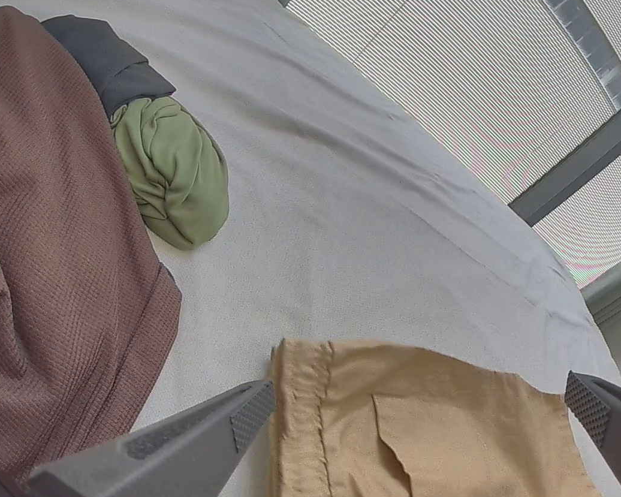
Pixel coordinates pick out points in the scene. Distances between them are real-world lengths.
The estimated distance from pixel 145,384 to pixel 276,238 is 169 mm.
Measured from the camera, the farther of pixel 180,161 and pixel 261,232 is pixel 261,232.
Measured from the camera, pixel 276,238 is 302 mm away.
The camera depth at pixel 130,220 is 209 mm.
